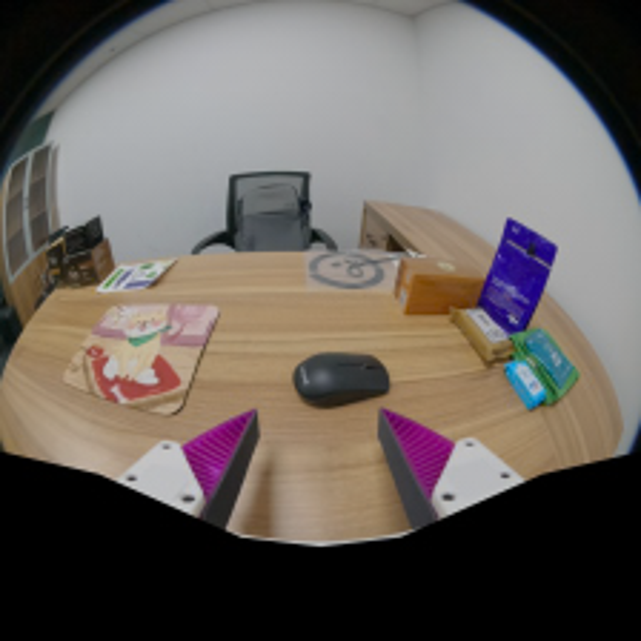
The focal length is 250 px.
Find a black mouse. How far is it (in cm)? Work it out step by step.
Position in the image: (330, 379)
Edges: (341, 353), (341, 404)
Size in the image = 404 − 353 = 51 px
Real size ≈ 5.6 cm
Depth = focal length × real size / size in the image = 250 × 5.6 / 51 = 27.5 cm
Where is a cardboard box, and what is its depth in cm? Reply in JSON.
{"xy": [424, 284], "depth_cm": 36.8}
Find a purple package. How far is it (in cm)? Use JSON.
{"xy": [516, 276], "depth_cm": 34.0}
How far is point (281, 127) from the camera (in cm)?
119.9
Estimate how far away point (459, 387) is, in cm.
28.0
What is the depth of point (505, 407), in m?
0.248
